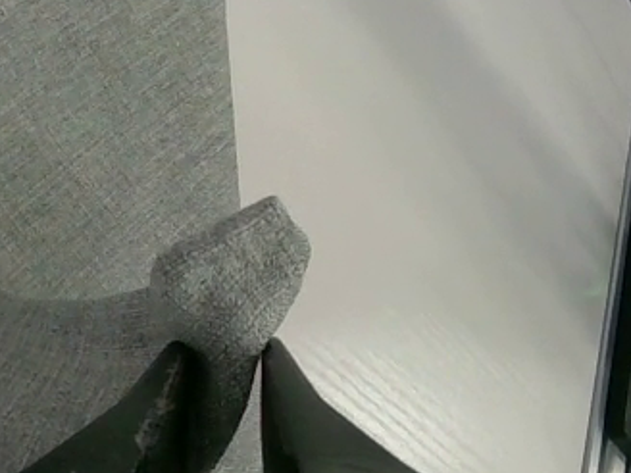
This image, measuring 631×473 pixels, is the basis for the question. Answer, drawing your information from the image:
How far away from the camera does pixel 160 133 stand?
22.5 centimetres

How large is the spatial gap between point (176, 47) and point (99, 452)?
16.7 centimetres

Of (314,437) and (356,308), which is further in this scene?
(356,308)

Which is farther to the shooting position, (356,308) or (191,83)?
(356,308)

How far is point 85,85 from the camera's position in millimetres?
211

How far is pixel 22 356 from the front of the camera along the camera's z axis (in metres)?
0.176

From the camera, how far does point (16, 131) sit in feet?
0.634

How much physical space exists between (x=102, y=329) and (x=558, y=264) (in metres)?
0.296

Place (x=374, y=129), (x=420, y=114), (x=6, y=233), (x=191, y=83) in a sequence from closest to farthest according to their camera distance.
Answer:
(x=6, y=233), (x=191, y=83), (x=374, y=129), (x=420, y=114)

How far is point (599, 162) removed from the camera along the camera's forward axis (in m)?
0.493

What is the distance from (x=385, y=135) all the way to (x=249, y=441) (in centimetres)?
15.3

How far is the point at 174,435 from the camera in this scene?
0.342 feet

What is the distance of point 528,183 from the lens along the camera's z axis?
41.3cm

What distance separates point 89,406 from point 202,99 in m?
0.104

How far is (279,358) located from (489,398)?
0.233m

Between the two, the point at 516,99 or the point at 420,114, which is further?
the point at 516,99

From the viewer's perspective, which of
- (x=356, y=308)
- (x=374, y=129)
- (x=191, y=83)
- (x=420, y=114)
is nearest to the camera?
(x=191, y=83)

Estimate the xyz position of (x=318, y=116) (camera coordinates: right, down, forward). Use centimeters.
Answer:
(0.0, -4.6, 29.3)

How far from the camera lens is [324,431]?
0.323 feet

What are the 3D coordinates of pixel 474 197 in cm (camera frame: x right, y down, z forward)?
(7.4, -1.8, 36.9)

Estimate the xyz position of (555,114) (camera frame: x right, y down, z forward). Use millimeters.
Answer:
(137, -70, 458)

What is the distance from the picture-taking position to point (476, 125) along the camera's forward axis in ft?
1.260

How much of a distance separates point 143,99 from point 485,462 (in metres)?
0.217
